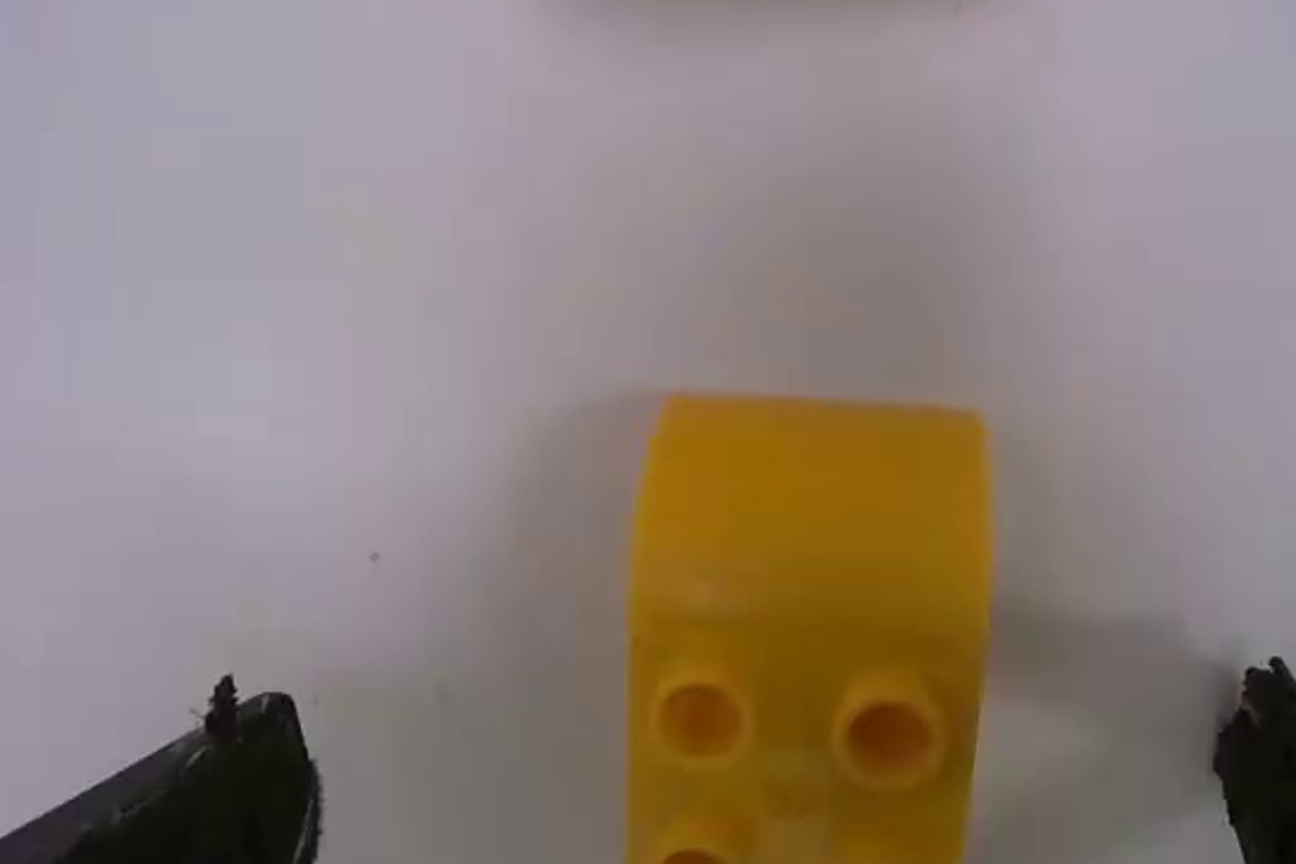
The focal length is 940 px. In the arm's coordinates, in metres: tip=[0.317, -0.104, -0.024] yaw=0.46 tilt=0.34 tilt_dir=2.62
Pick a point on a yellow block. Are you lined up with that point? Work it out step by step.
Yellow block: pixel (812, 659)
Spot straight below the gripper: (753, 745)
Gap right in the picture ≈ 0.008 m
Gap up in the picture ≈ 0.015 m
Picture right, in the arm's axes = (cos(yaw), sin(yaw)) = (cos(0.46), sin(0.46)) = (0.896, 0.444)
Picture up, in the arm's axes = (-sin(yaw), cos(yaw)) = (-0.444, 0.896)
Move = gap right * picture right + gap up * picture up = 0.008 * (0.896, 0.444) + 0.015 * (-0.444, 0.896) = (0.001, 0.017) m
Goal = tip + move = (0.317, -0.104) + (0.001, 0.017) = (0.318, -0.087) m
Distance to move = sqrt(0.001^2 + 0.017^2) = 0.017 m
Lined up (within 0.02 m)? 0.017 < 0.02, so yes
